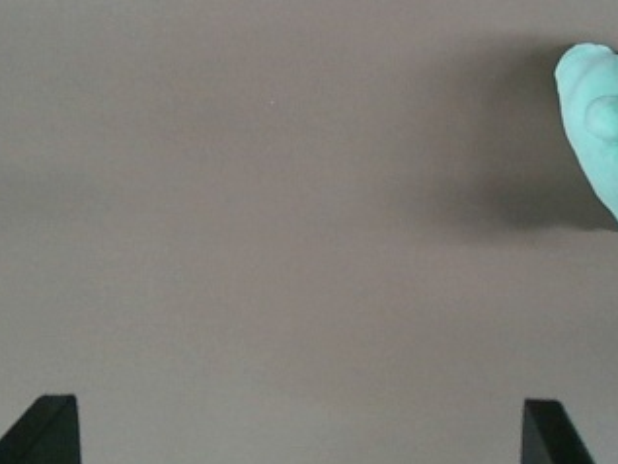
Judging by eye, pixel [28, 106] is 48 cm from the camera.
The picture puts pixel [500, 244] at a depth of 51 cm.
The distance between the lens and pixel [80, 149] is 49 cm.
As the crow flies, pixel [80, 149] to pixel [28, 106] is 4 cm.
Seen from the camera, pixel [145, 51] lies at a depth of 46 cm.
